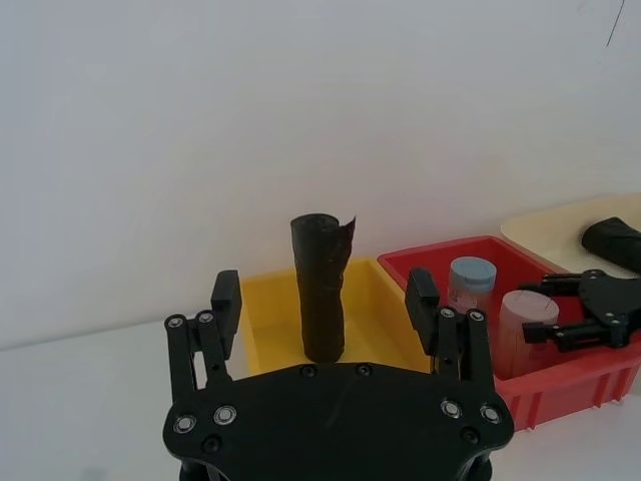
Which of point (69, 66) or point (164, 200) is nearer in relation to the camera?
point (69, 66)

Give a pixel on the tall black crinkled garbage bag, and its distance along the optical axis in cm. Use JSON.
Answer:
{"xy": [324, 288], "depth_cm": 39.4}

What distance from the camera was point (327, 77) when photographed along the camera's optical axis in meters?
0.470

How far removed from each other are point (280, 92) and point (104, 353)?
38.0 centimetres

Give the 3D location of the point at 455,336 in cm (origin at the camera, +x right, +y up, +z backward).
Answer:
(4.8, -3.3, -14.2)

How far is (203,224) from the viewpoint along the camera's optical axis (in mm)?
505

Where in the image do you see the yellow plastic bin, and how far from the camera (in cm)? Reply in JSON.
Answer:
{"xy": [262, 316], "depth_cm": 49.8}

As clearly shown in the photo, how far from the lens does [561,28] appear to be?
52.1 cm

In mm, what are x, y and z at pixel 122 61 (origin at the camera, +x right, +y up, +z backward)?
(-209, 193, -412)

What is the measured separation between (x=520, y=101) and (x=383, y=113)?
208 millimetres

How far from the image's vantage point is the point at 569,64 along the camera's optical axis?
0.547 meters

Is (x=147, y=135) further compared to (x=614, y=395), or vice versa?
(x=147, y=135)

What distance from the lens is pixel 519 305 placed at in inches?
15.01

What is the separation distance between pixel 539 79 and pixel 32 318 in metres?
0.746

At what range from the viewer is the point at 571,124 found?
591 mm

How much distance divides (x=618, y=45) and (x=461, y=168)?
28.1 centimetres

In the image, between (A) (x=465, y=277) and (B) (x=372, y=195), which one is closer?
(A) (x=465, y=277)

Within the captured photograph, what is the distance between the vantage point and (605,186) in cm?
66.6

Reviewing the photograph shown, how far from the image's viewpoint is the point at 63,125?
0.423 metres
